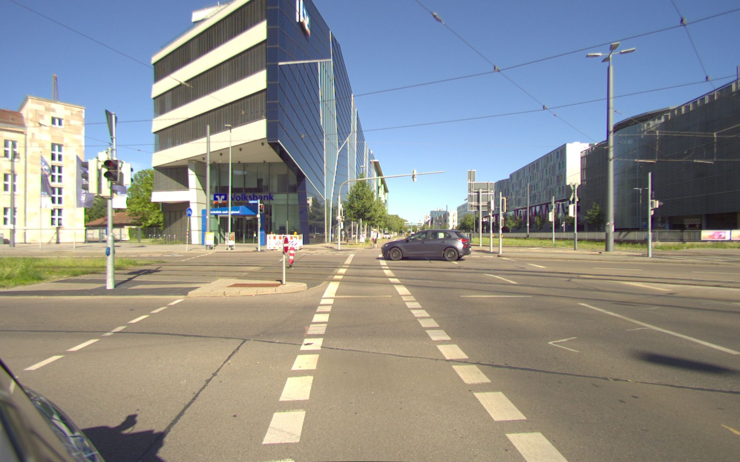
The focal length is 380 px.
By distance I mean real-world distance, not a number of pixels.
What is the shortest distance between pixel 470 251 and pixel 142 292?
12.7m

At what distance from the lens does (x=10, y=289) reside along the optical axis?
32.7ft

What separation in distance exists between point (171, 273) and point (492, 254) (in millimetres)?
16565

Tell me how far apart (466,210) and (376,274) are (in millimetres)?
19662

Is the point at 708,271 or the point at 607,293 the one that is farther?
the point at 708,271

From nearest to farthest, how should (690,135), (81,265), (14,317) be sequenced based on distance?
(14,317), (81,265), (690,135)

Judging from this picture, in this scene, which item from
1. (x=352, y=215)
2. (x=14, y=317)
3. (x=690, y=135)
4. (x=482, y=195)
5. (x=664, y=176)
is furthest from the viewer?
(x=664, y=176)

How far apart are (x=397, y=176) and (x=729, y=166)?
5903 cm

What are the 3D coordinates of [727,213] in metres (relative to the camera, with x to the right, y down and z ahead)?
(62.15, -2.65, 65.89)

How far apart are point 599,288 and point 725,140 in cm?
7012

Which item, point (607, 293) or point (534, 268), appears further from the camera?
point (534, 268)

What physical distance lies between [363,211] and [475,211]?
11384 mm

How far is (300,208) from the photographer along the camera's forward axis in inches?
1438

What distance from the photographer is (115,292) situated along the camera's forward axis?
9.44 m

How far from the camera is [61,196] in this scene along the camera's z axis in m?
49.7

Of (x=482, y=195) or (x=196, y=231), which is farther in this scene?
(x=196, y=231)

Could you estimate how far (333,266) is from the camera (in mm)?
16102

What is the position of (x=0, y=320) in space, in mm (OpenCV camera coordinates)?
(-6148, 1500, 6510)

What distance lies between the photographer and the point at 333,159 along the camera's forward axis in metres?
50.0

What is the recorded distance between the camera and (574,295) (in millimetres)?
8177

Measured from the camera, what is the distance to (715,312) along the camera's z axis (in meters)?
6.32

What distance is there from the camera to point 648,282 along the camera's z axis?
411 inches

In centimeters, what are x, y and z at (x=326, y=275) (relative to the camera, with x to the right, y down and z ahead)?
(-124, 145, 1258)
